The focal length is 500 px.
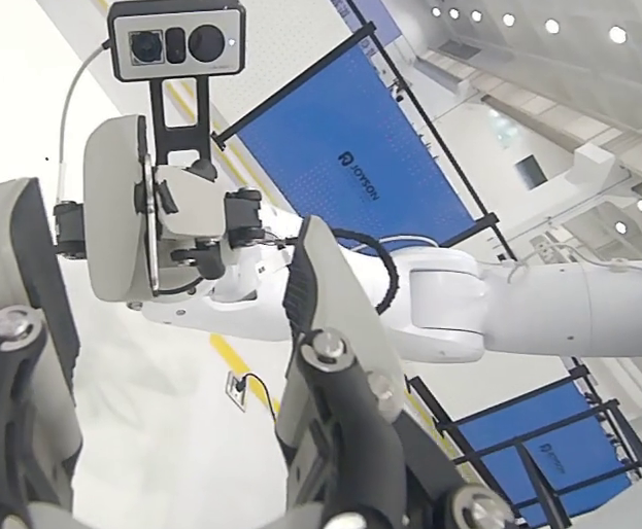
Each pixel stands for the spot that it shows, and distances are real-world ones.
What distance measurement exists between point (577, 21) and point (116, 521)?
293.46 inches

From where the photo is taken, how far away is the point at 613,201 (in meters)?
6.791

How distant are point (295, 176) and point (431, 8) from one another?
5065 mm

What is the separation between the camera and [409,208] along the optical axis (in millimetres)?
3536

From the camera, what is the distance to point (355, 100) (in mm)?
3156

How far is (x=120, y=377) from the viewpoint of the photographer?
1.324ft

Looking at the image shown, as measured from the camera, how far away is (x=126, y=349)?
0.427 meters

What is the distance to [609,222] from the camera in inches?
276.53

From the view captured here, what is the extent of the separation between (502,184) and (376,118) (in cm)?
420.0

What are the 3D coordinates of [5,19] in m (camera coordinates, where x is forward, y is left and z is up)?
(0.479, 0.354, 0.285)

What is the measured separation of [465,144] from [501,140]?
412 mm

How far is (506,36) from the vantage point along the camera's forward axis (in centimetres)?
729.2

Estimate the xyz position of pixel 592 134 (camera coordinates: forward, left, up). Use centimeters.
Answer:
(666.5, -318.3, 156.9)

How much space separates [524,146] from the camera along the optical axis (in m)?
6.824

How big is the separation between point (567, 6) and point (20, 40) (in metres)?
7.190

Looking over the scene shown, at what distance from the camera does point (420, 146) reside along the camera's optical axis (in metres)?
3.313

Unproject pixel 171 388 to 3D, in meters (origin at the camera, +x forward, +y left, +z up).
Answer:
(0.465, 0.141, -0.121)
